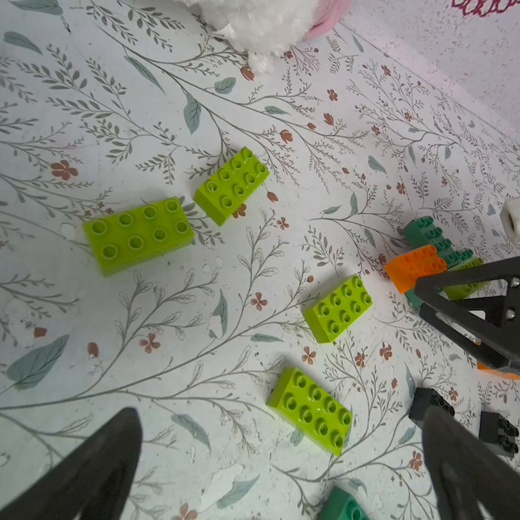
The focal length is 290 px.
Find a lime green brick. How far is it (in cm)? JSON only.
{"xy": [301, 403], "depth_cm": 21.7}
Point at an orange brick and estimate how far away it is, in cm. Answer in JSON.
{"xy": [420, 262], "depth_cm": 29.5}
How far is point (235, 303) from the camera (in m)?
0.23
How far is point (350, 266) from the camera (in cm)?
29.9
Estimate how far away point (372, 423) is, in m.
0.26
